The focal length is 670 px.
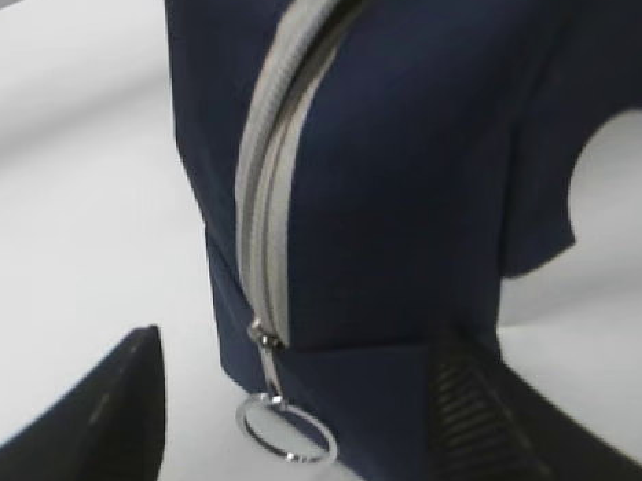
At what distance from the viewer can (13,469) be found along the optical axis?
7.5 centimetres

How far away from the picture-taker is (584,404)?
0.252 meters

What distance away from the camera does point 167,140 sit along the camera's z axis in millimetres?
455

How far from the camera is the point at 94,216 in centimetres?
39.5

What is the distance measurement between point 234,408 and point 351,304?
13.4cm

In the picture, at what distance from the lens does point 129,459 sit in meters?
0.098

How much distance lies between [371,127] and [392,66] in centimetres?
1.2

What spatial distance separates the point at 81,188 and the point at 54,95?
6.31 inches

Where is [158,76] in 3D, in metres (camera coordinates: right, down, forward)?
(-0.132, -0.133, 0.542)

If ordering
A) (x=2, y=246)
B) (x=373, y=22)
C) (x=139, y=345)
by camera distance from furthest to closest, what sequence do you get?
(x=2, y=246) → (x=373, y=22) → (x=139, y=345)

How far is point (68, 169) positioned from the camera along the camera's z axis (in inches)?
17.37

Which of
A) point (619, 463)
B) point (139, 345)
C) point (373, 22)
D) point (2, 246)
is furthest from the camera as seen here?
point (2, 246)

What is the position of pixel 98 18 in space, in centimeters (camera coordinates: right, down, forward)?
(-22.5, -22.5, 67.6)

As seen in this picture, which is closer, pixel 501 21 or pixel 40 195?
pixel 501 21

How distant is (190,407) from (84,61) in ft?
1.373

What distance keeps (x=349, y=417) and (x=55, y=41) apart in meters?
0.580

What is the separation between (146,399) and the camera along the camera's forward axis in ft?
0.344

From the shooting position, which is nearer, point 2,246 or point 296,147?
point 296,147

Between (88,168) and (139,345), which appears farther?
(88,168)

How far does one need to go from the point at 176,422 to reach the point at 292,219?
157mm

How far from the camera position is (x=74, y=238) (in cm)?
38.0

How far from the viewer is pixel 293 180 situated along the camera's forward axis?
0.462ft

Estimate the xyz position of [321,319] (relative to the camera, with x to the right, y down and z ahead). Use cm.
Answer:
(0.0, 1.9, 15.9)
